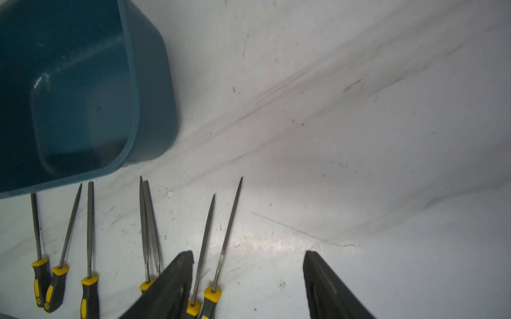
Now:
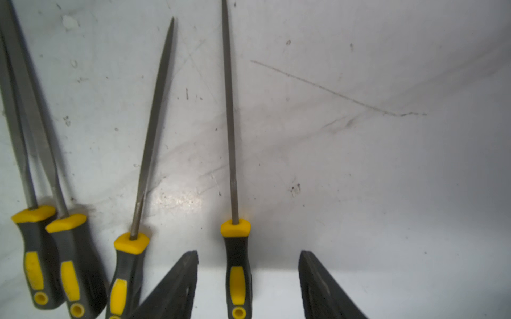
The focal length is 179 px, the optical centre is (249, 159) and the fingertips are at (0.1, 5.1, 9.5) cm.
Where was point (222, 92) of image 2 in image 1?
[238, 227]
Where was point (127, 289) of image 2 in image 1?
out of view
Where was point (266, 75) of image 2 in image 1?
[260, 220]
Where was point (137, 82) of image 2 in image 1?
[197, 221]
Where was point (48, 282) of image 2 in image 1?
out of view
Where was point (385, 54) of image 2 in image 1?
[326, 211]
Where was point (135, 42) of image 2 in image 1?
[197, 203]
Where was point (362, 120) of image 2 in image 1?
[318, 247]
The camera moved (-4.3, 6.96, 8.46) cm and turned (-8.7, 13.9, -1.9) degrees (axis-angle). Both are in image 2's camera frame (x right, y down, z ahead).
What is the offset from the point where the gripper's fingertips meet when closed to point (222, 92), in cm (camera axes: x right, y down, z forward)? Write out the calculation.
In image 1: (238, 227)
Lens distortion: small, but non-square pixels can throw off triangulation
Depth ≈ 9.7 cm
Right of the camera ≈ -1.5 cm
Down from the camera ≈ -3.4 cm
From the fingertips = (right, down, depth) − fingertips = (-1.5, -3.4, 9.7) − (0.1, 5.1, 9.5) = (-1.6, -8.5, 0.2) cm
Would closing now pinch that exact spot? no
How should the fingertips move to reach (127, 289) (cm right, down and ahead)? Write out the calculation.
In image 1: out of view, so can't triangulate
Depth ≈ 10.4 cm
Right of the camera ≈ -7.1 cm
Down from the camera ≈ 7.1 cm
From the fingertips = (right, down, depth) − fingertips = (-7.1, 7.1, 10.4) − (0.1, 5.1, 9.5) = (-7.2, 2.0, 0.9) cm
Would closing now pinch that exact spot? no
